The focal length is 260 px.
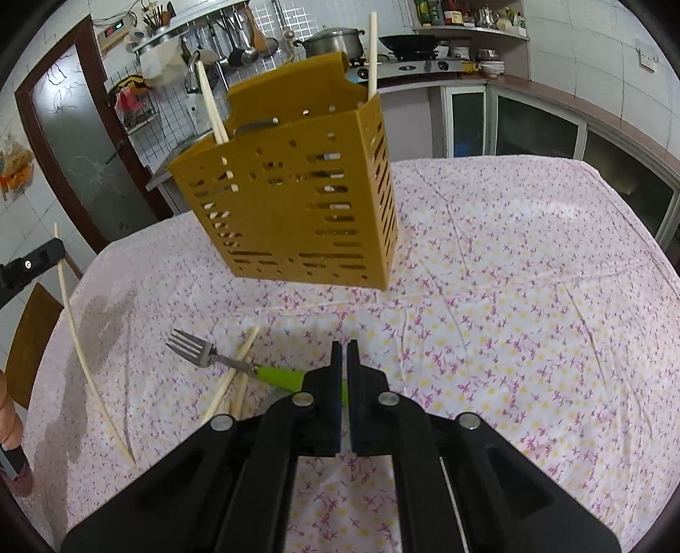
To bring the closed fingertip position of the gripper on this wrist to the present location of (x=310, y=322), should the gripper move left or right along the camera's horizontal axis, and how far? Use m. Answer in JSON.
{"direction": "left", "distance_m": 0.023}

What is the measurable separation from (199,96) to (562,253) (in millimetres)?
1416

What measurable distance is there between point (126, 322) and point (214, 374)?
0.178m

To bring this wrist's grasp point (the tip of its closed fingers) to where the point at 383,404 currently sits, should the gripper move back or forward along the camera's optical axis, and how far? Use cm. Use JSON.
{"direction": "back", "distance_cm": 5.4}

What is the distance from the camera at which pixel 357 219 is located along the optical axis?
0.156 meters

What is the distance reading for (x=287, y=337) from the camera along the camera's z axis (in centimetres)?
18.7

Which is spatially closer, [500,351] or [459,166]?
[500,351]

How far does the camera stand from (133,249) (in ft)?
1.205

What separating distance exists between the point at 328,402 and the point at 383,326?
0.099 m

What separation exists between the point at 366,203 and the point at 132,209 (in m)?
1.608

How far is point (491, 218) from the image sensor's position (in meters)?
0.217

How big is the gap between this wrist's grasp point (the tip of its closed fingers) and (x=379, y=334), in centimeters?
4.9

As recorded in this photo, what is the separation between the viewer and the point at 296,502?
0.107 meters

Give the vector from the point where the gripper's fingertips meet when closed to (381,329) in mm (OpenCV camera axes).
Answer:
(26, -3, 45)

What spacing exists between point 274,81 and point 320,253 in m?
0.145

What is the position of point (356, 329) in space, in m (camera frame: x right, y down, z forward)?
(0.011, 0.035, 0.178)

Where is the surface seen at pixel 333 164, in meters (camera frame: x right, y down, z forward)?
(-0.004, -0.061, 0.131)

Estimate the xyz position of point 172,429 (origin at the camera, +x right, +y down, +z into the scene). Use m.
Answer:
(-0.131, 0.117, 0.147)

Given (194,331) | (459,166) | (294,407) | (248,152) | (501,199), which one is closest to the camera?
(294,407)

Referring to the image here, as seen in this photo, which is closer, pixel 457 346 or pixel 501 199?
pixel 457 346

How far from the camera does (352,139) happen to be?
11.7 centimetres

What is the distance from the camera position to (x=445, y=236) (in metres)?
0.215

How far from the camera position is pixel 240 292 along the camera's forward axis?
22.8 cm

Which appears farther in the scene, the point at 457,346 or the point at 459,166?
the point at 459,166

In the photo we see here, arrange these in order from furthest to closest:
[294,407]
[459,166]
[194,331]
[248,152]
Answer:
[459,166] → [194,331] → [248,152] → [294,407]

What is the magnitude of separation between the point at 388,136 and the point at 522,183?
893mm

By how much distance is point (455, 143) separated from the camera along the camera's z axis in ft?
3.492
